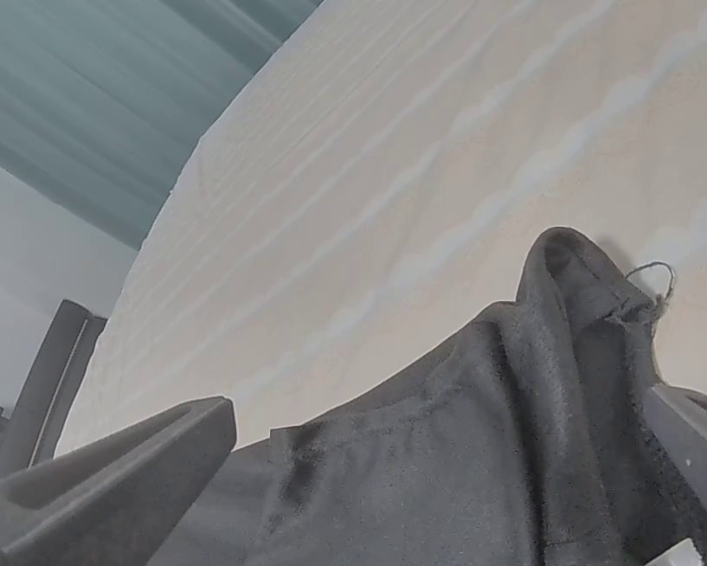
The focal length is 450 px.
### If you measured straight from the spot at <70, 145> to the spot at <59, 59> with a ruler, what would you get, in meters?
0.473 meters

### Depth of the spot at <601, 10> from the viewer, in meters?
0.189 meters

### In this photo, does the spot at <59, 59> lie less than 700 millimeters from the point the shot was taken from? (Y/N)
N

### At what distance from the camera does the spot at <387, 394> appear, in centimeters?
19.6 centimeters

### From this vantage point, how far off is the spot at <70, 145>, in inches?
77.1 inches

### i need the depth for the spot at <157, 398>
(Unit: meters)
0.496 meters

